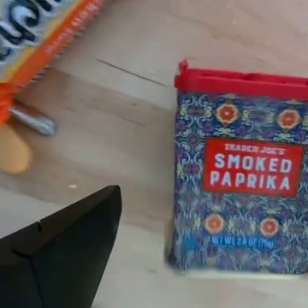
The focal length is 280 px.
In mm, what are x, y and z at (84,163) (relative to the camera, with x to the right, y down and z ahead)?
(-38, 5, 164)

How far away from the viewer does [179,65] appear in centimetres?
13.9

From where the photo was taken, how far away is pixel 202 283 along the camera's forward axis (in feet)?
0.561

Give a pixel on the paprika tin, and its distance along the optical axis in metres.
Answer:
[256,171], 0.101 metres

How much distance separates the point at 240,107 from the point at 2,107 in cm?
10.6

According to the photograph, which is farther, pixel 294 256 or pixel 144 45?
pixel 144 45

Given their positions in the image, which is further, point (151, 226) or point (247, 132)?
point (151, 226)

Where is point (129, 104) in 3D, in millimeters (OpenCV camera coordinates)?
(-12, -26, 150)

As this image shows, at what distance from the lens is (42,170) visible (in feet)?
0.557

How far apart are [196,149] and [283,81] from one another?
40mm

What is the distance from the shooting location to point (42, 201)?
175 millimetres

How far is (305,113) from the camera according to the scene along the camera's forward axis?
0.091 m

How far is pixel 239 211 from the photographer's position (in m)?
0.107

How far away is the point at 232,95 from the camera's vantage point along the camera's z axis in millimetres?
95

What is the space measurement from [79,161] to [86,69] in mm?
50

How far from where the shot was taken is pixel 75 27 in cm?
12.8

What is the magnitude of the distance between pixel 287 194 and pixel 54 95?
0.126 metres

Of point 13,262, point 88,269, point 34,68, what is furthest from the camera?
point 34,68
